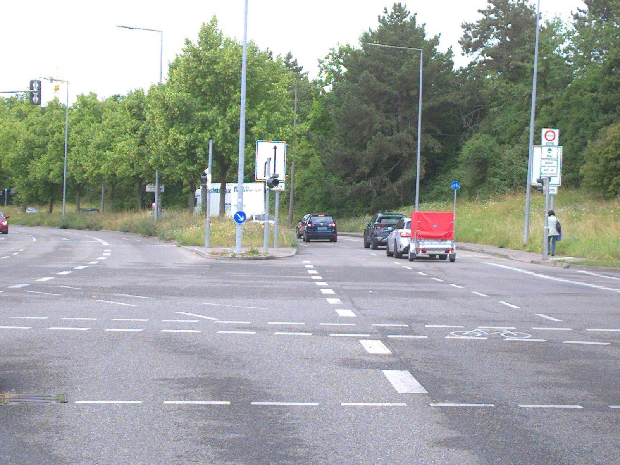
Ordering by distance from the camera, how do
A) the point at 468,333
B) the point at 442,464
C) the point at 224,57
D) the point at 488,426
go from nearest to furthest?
the point at 442,464 < the point at 488,426 < the point at 468,333 < the point at 224,57

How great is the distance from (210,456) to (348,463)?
854 millimetres

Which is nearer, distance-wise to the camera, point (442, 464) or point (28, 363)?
point (442, 464)

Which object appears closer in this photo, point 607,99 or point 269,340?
point 269,340

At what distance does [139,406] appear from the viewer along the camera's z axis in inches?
401

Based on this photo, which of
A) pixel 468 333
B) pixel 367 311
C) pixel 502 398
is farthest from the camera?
pixel 367 311

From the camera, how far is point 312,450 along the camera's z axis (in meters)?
8.39

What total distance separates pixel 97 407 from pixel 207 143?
168 ft

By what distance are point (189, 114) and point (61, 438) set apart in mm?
53112

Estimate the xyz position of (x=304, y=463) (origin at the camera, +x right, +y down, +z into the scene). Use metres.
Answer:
(-0.03, 1.38, 7.99)

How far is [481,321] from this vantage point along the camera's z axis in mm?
18956

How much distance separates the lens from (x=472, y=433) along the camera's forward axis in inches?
360

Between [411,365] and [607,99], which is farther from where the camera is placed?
[607,99]

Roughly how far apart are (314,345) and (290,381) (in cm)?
321

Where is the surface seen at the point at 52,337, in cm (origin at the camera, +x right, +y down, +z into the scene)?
(-297, 121, 1530)

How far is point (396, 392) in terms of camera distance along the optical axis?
36.5 ft

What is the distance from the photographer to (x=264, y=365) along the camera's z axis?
1277 cm

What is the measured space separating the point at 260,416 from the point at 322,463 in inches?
69.7

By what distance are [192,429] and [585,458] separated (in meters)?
2.69

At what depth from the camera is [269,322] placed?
18.1 m

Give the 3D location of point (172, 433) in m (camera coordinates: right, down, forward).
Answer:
(-0.94, 1.36, 9.05)

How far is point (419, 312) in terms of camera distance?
20544 millimetres

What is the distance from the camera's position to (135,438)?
8822 millimetres
